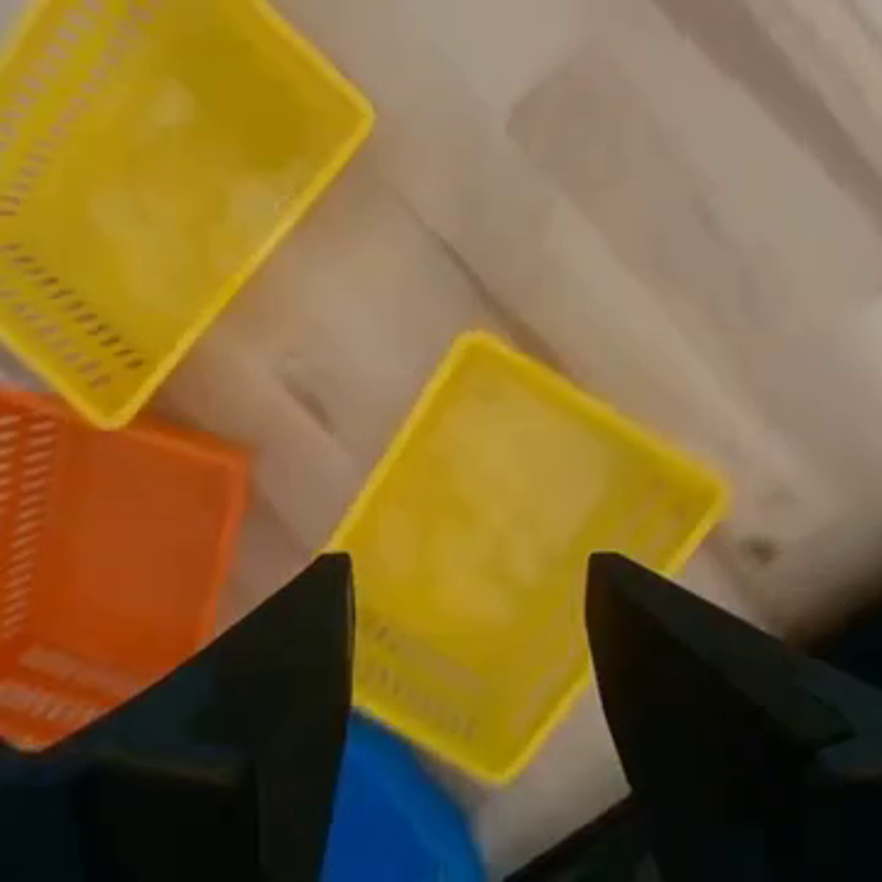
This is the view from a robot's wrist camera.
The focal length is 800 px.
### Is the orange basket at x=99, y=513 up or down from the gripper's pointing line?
down

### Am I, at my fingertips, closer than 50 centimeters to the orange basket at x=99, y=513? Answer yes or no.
yes

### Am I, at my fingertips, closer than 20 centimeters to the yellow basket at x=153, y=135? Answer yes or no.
no

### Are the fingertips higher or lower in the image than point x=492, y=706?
higher

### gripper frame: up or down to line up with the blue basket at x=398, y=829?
down

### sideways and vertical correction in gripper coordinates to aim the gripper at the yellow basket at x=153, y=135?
left: 11.4 centimeters and up: 6.0 centimeters

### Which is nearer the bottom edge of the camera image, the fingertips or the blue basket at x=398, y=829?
the blue basket at x=398, y=829

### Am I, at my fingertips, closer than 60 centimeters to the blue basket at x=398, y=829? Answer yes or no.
yes

